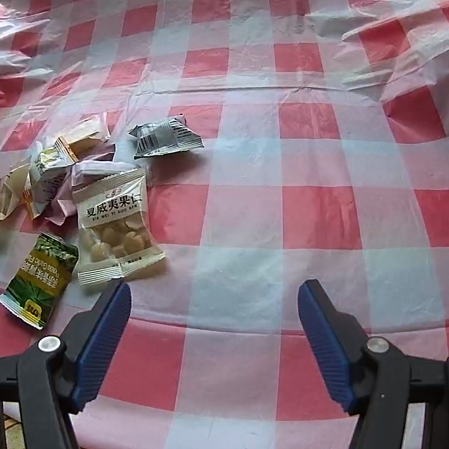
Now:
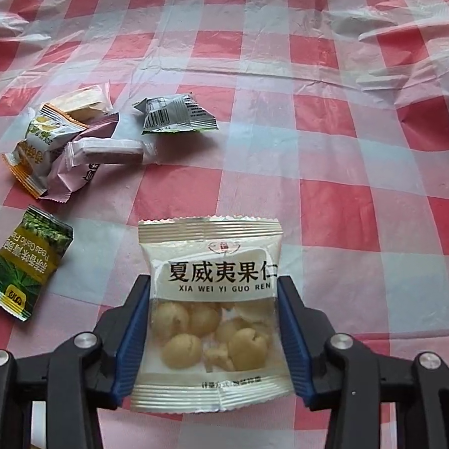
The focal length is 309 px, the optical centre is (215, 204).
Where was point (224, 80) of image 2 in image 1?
[212, 98]
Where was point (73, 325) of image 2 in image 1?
hidden
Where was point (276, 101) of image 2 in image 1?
[262, 112]
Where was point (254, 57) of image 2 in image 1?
[240, 71]
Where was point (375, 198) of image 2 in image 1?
[357, 197]
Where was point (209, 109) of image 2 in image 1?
[196, 128]
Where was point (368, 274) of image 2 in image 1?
[348, 271]
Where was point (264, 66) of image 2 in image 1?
[250, 79]
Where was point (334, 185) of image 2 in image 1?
[315, 188]
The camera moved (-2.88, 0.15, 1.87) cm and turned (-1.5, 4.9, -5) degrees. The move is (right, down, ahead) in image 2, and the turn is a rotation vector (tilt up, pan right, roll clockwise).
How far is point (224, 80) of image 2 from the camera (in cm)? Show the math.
In image 1: (212, 98)
Lens distortion: too large to triangulate
Estimated depth ≈ 29.1 cm
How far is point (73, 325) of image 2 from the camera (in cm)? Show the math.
In image 1: hidden, so can't triangulate
Estimated depth ≈ 15.2 cm
